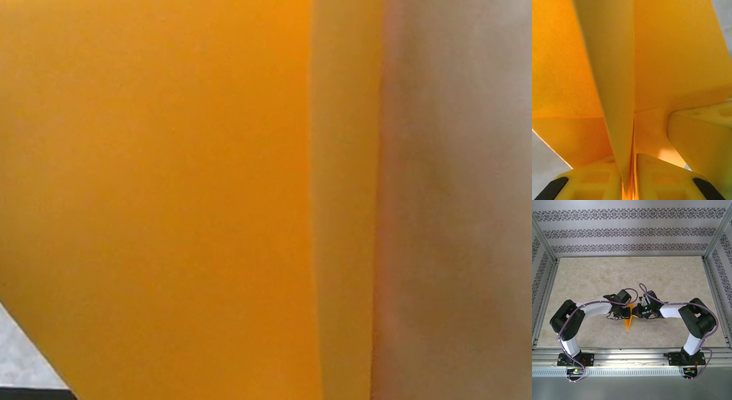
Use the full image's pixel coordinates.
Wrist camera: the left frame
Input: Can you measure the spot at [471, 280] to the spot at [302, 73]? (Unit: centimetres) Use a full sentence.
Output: The direct distance between the spot at [471, 280] and the spot at [302, 73] works out to 3.9 cm.
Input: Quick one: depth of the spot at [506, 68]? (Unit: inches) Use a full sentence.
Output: The camera is separated from the spot at [506, 68] by 3.0 in.
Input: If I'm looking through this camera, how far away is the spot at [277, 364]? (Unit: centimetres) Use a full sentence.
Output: The spot at [277, 364] appears at a camera distance of 9.8 cm.
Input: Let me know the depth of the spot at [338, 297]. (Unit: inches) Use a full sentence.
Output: The estimated depth of the spot at [338, 297] from the camera is 3.6 in.
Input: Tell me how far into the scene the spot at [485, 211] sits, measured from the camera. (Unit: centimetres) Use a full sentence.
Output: The spot at [485, 211] is at a depth of 8.3 cm.
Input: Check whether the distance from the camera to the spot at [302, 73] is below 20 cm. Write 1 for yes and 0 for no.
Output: 1
